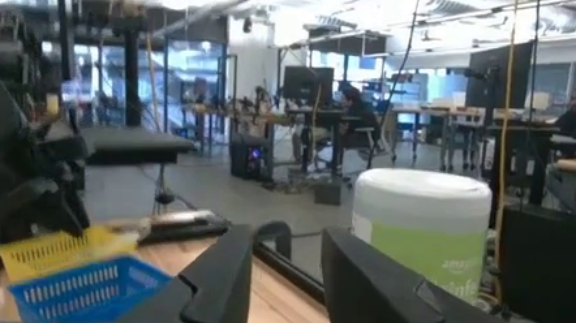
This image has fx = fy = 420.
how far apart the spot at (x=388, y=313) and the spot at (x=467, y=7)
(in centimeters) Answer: 573
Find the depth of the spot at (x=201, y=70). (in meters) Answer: 4.96
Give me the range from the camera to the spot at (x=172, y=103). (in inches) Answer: 194
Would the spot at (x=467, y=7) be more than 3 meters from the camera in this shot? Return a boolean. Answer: true
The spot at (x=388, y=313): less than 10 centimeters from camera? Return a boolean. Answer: true
